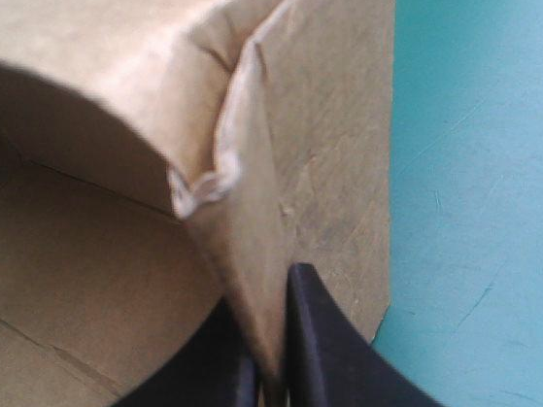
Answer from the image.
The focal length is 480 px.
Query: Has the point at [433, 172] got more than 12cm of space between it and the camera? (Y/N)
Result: Y.
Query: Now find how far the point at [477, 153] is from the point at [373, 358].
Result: Approximately 20.6cm.
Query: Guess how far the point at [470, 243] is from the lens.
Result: Approximately 23.5cm.
